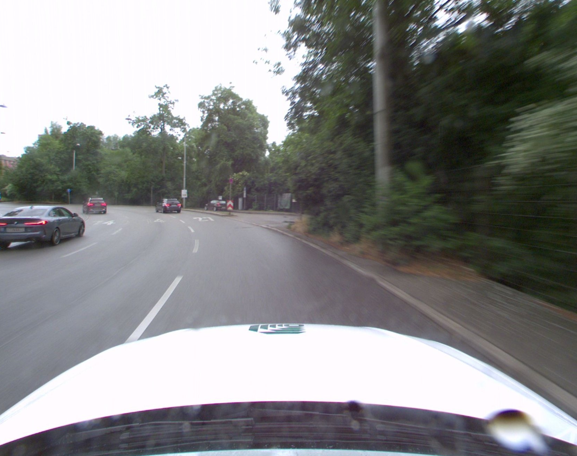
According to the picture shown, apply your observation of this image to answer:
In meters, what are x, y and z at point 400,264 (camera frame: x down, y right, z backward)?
(0.70, 2.25, -7.05)

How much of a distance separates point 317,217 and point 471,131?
6.56m

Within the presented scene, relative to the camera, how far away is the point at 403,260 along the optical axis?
7.04 m

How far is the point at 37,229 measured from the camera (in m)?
10.5

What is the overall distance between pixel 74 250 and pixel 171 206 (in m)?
22.5

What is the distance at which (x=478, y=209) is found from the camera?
704 cm

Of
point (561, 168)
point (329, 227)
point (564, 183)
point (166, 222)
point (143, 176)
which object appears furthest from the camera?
point (143, 176)

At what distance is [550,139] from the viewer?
4289mm

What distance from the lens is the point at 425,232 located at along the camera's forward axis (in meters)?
6.98

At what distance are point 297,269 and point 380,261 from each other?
1805 mm

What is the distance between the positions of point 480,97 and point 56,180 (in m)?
82.0

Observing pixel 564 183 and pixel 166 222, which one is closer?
pixel 564 183

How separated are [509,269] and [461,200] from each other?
227 centimetres

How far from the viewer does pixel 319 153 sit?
39.7 ft

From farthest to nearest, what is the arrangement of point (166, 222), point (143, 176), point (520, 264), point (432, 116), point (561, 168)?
1. point (143, 176)
2. point (166, 222)
3. point (432, 116)
4. point (520, 264)
5. point (561, 168)

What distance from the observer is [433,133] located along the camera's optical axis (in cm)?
841

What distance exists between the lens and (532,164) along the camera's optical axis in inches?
187

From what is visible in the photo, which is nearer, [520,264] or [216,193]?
[520,264]

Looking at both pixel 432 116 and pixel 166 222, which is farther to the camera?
pixel 166 222

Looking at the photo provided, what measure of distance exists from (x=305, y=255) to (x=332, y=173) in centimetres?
380

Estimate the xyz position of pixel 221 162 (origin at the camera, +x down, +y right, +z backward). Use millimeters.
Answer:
(-9124, -9469, -46492)

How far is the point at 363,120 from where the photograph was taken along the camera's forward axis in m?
12.2

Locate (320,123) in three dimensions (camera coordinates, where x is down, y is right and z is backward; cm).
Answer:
(-575, 172, -1844)
